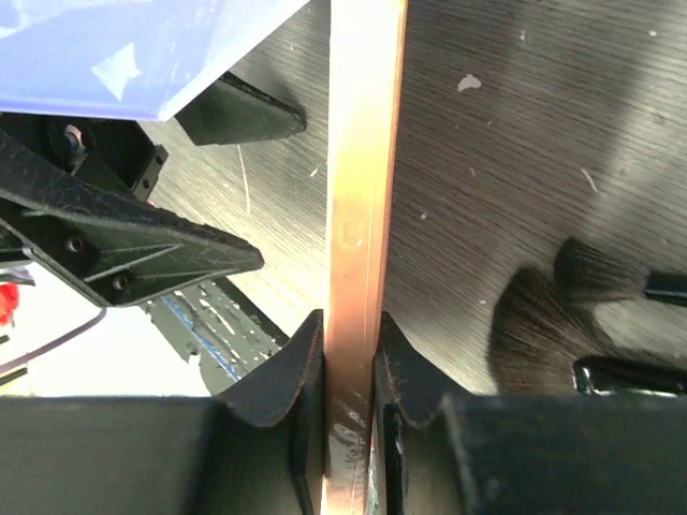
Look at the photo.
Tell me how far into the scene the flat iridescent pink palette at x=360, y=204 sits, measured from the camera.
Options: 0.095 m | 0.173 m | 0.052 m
0.095 m
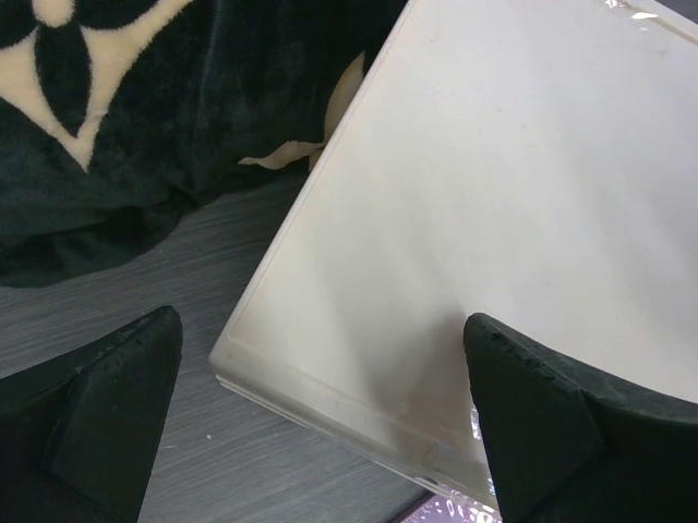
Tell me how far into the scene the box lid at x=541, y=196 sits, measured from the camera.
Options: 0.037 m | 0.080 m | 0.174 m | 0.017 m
0.174 m
